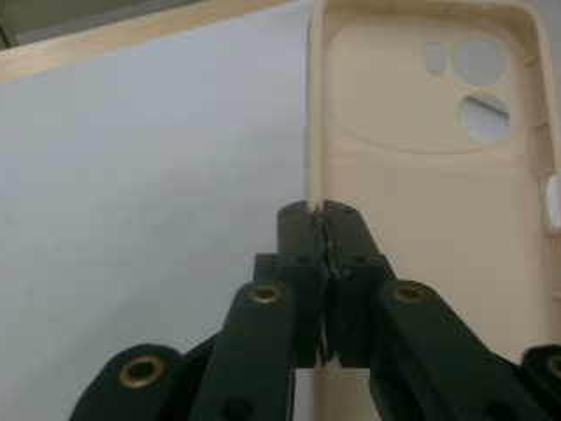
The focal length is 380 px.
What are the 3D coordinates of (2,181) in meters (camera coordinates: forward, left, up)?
(0.225, 0.166, 0.017)

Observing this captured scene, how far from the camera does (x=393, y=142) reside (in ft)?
0.364

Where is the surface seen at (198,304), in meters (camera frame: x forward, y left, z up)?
(0.184, 0.040, -0.045)

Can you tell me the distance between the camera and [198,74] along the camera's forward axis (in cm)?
31.7

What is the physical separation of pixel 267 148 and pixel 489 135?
17.2 cm

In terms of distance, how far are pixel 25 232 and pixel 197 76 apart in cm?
18.1

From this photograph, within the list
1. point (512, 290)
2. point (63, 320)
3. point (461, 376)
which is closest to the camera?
point (461, 376)

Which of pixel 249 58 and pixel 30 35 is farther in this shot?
pixel 30 35

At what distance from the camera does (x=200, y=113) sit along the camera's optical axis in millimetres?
284

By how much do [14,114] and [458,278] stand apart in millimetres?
298

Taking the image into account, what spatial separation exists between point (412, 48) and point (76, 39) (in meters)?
0.386

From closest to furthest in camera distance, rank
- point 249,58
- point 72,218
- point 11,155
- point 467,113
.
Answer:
point 72,218, point 11,155, point 467,113, point 249,58

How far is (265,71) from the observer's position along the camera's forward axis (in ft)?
1.079

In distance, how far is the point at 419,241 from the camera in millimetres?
107

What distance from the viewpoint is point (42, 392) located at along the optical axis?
15.4 cm

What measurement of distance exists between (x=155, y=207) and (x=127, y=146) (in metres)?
0.060

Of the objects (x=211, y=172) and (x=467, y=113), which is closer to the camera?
(x=211, y=172)

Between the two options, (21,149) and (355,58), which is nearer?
(355,58)

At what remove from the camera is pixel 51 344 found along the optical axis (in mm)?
166

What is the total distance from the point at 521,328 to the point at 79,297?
0.591ft

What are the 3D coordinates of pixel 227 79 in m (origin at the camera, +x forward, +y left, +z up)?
(0.315, 0.044, 0.108)

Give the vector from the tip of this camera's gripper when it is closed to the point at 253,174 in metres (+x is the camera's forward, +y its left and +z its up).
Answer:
(0.132, 0.027, 0.031)

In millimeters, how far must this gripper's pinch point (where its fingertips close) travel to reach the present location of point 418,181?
35

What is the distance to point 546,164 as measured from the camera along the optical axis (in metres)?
0.110

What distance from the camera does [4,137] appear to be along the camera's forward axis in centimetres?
25.0

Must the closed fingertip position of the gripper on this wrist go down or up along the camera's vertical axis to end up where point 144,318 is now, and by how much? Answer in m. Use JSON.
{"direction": "down", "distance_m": 0.043}

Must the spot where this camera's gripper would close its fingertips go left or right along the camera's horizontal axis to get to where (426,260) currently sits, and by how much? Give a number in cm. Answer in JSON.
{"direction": "right", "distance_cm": 3.2}
